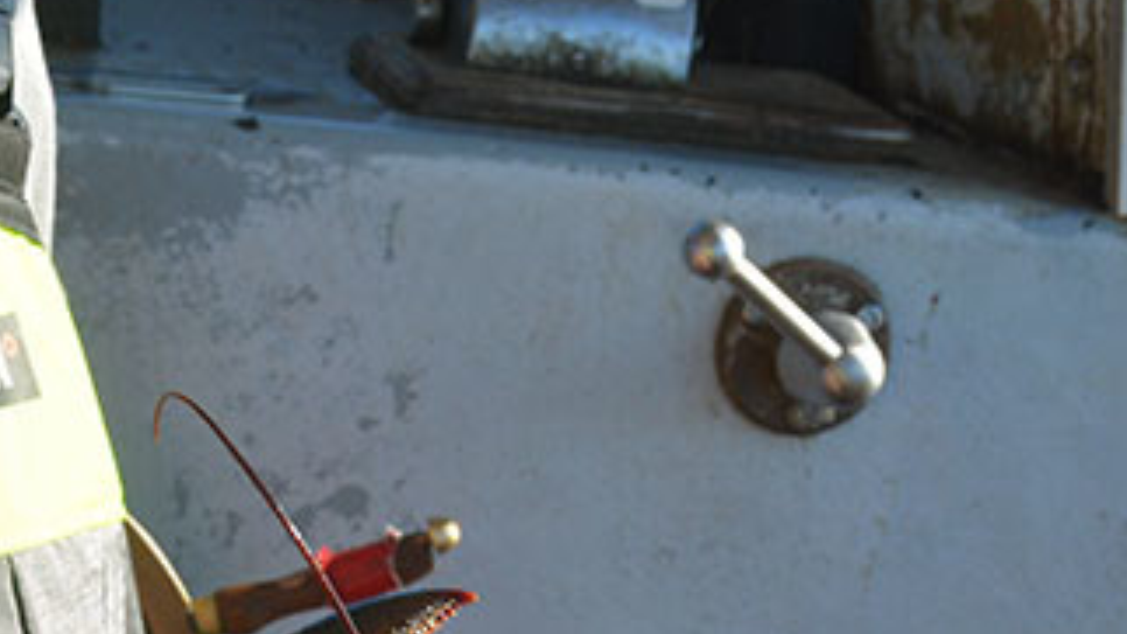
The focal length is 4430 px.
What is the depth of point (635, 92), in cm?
152.8
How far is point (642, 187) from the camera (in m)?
1.457
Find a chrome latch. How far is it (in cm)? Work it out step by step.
Location: (792, 334)
Opposite edges: (698, 229), (859, 408)
Size in pixels = √((859 − 698)² + (408 − 229)²) = 241 px
Physical size ≈ 7.9 cm
Depth = focal length × physical size / size in pixels = 4430 × 7.9 / 241 = 145.2 cm
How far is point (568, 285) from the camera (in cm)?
146.4
